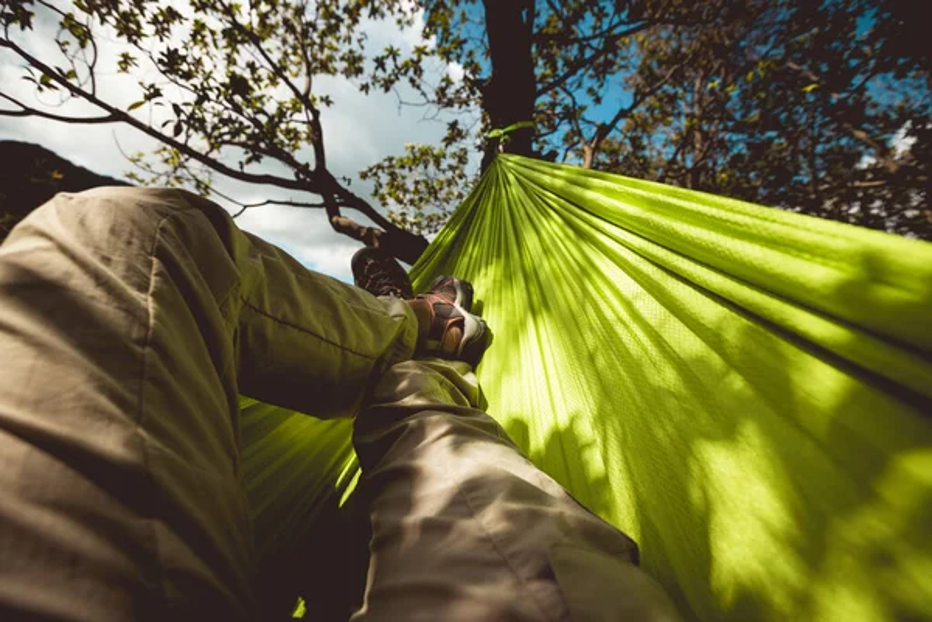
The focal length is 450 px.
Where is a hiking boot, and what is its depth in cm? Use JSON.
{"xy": [449, 322], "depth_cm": 81.6}
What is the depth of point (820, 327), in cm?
37.7
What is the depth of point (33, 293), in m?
0.316
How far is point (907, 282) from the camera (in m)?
0.338
